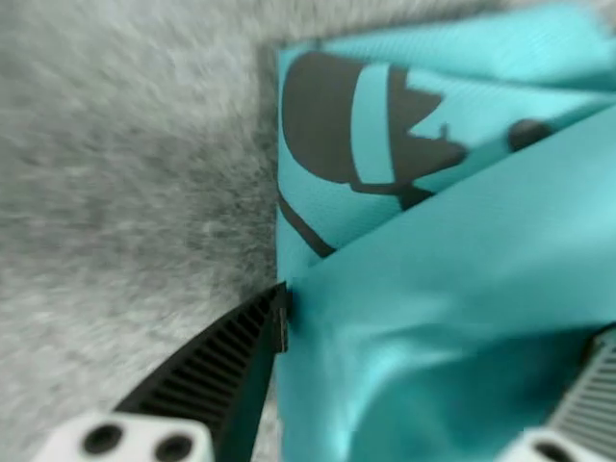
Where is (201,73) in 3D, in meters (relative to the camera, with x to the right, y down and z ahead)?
(-0.031, -0.047, 0.129)

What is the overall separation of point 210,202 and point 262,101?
35mm

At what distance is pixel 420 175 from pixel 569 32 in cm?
5.0

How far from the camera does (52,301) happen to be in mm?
143

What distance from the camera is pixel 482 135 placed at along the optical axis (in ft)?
0.35

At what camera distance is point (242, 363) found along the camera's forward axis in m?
0.10

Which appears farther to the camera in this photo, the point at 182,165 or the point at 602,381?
the point at 182,165

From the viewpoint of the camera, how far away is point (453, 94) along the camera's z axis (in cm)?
10.9

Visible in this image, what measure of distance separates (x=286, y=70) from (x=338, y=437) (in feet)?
0.32

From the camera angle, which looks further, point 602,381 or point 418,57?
point 418,57

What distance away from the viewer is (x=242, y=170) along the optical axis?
0.439 feet

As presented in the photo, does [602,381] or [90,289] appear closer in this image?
[602,381]

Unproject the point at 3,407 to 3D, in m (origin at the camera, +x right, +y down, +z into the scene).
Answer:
(-0.107, 0.062, 0.151)

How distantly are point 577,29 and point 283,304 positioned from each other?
0.10 m

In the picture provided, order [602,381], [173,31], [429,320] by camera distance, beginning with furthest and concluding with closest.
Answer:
[173,31] → [429,320] → [602,381]

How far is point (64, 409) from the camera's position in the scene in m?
0.15

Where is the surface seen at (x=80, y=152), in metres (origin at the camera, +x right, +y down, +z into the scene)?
(-0.070, -0.024, 0.134)

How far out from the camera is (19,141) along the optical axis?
0.439ft

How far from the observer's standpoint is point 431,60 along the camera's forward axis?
113 millimetres

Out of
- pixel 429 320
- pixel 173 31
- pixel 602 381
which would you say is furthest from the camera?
pixel 173 31

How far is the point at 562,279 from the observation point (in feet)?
0.31

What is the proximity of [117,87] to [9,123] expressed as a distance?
1.43 inches

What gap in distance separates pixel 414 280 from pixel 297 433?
0.174ft
